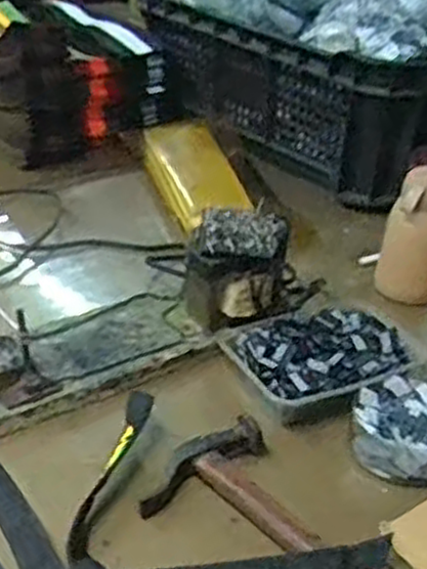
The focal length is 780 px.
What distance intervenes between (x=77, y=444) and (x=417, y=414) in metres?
0.282

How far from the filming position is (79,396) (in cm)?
66.8

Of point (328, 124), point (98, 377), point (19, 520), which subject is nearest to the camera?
point (19, 520)

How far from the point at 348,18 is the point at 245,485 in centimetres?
71.1

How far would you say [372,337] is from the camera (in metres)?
0.738

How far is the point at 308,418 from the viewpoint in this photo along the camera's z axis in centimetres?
65.4

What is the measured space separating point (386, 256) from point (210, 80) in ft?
1.592

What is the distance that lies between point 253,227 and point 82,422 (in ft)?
0.791

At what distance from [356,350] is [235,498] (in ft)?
0.690

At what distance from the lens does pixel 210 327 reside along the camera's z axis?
0.751 metres

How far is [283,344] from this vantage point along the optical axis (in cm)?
71.7

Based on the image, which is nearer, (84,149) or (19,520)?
(19,520)

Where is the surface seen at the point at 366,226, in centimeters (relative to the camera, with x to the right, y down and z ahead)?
(20.0, -7.3, 103.3)

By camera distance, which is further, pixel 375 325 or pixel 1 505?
pixel 375 325

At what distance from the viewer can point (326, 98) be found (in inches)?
42.38

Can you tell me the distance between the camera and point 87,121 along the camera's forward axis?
3.935 ft

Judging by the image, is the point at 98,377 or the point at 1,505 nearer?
the point at 1,505

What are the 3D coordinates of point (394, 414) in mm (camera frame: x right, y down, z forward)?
(151, 109, 636)

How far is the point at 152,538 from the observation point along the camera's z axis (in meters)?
0.554

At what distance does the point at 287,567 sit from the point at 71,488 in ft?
0.583

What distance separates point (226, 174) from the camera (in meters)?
1.020

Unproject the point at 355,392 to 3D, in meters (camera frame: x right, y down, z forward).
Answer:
(0.123, 0.093, 0.661)

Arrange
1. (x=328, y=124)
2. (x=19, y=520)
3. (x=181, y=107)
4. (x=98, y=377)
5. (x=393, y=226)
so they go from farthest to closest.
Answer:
1. (x=181, y=107)
2. (x=328, y=124)
3. (x=393, y=226)
4. (x=98, y=377)
5. (x=19, y=520)
